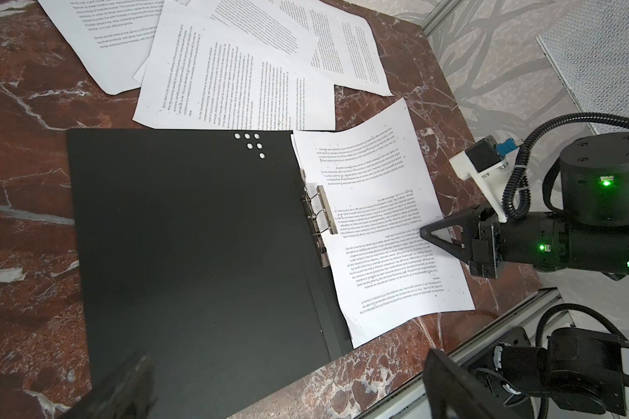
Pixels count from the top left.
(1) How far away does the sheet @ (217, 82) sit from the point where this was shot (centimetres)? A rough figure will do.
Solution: I'd say 40 centimetres.
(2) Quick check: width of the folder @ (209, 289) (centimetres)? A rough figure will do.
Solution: Something like 27 centimetres.
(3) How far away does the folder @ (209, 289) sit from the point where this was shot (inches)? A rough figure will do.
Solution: I'd estimate 12 inches.
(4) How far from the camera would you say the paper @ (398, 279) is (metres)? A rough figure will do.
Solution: It's about 0.42 metres away.
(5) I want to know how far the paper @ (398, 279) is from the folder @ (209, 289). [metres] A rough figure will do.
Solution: Estimated: 0.29 metres.
